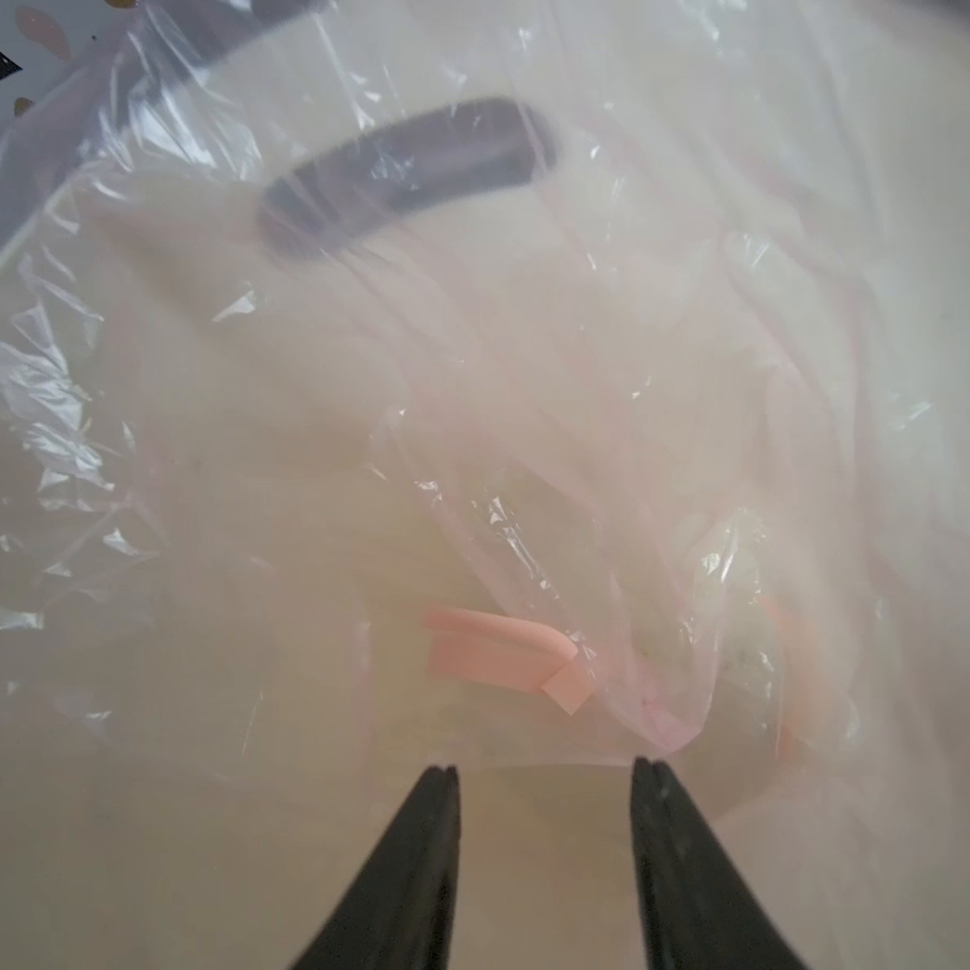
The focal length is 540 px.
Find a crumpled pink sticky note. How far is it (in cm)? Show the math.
Location: (496, 660)
Edge pixels: (499, 687), (520, 619)
Size in the image = √((520 − 499)² + (687 − 619)²) = 71 px
Actual size ≈ 3.2 cm
Distance = focal length × actual size ÷ size in the image = 540 × 3.2 ÷ 71 = 24.3 cm
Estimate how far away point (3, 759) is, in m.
0.13
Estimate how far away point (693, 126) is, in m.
0.11
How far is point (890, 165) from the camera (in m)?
0.09
